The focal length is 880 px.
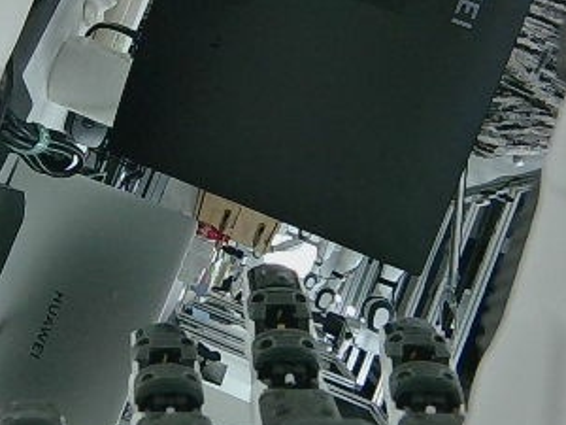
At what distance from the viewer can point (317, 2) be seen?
768mm

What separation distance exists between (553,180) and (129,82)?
750 mm

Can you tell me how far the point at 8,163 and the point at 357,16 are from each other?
0.35 meters

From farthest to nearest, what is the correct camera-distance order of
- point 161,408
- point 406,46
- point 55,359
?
point 55,359 > point 406,46 > point 161,408

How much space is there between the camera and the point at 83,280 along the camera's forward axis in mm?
889

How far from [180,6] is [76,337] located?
350 mm

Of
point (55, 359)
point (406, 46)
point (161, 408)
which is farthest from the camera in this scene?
point (55, 359)

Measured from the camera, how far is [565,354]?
0.09 meters

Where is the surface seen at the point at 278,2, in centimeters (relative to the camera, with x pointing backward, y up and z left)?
(-77.5, 18.6, 0.4)

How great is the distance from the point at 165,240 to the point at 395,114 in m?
0.27

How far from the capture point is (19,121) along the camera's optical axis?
26.28 inches

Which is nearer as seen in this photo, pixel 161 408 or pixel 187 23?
pixel 161 408

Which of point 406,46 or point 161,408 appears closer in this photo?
point 161,408

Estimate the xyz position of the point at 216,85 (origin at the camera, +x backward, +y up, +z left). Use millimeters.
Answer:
(-794, 115, 61)

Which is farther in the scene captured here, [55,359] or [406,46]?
[55,359]

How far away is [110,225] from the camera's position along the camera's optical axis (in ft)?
2.91

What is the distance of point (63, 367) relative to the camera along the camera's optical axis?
0.89 metres

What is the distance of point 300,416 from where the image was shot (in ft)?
0.65

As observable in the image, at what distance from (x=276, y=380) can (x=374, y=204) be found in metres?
0.58

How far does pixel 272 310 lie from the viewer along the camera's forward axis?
8.96 inches

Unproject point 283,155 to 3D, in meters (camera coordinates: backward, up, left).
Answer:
(-0.789, 0.051, -0.001)

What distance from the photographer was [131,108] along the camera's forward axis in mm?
818

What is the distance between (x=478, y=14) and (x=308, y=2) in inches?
5.68
